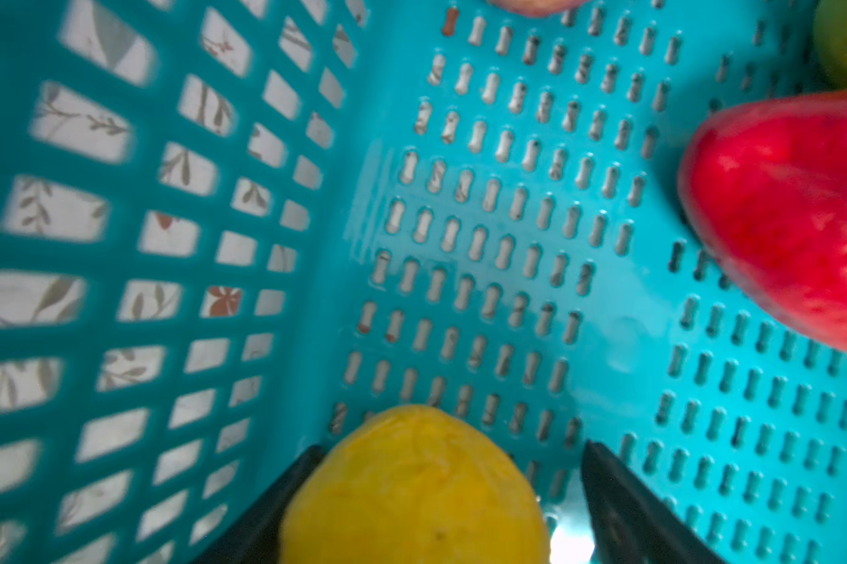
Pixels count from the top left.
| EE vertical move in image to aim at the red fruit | Up. |
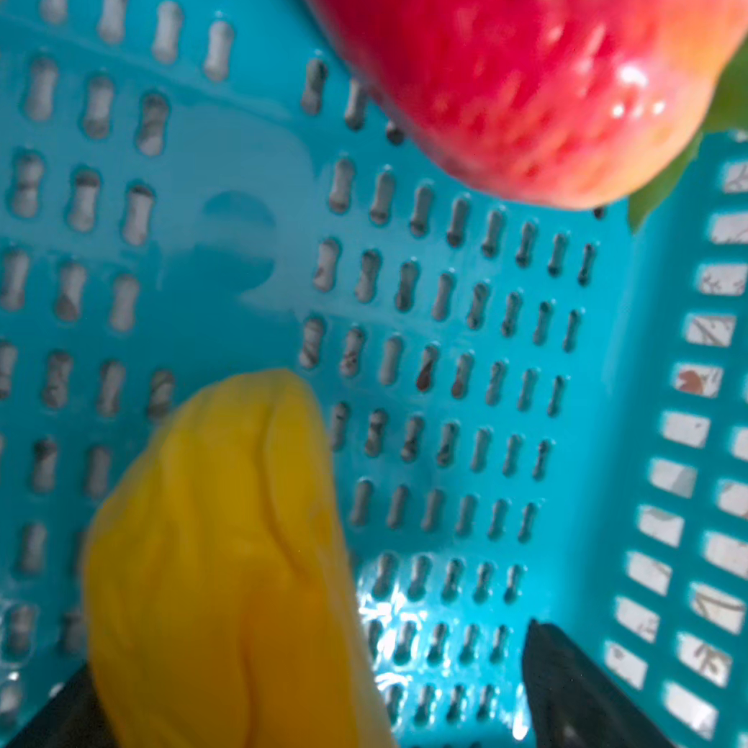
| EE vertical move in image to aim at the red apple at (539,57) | Up. |
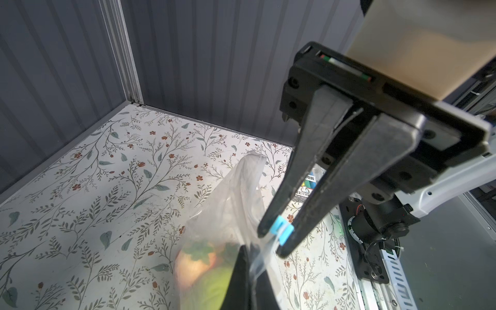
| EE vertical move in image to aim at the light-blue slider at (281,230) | Up. |
